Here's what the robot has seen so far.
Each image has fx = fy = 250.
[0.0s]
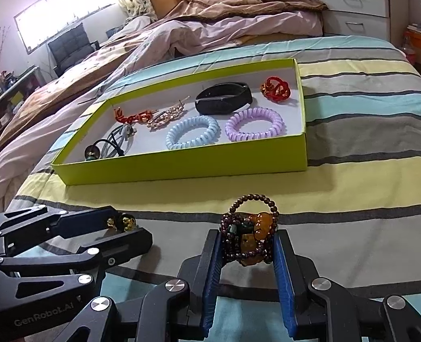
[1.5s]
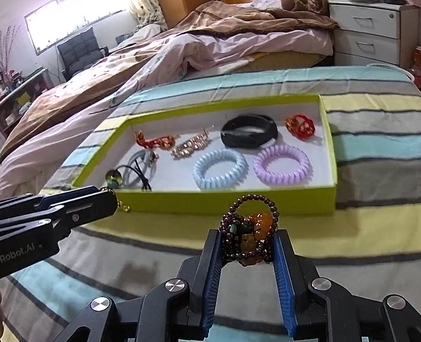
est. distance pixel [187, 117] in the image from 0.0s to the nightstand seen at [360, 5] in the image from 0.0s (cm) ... 113.8
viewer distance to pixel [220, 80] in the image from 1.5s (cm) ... 45.2
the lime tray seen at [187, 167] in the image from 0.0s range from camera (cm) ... 19.8
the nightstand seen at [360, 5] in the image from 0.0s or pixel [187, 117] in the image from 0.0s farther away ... nightstand seen at [360, 5] in the image from 0.0s
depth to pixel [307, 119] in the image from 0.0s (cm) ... 21.6
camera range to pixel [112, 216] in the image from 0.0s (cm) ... 19.1
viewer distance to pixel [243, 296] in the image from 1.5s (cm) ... 15.2
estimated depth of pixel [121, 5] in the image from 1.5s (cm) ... 238.0
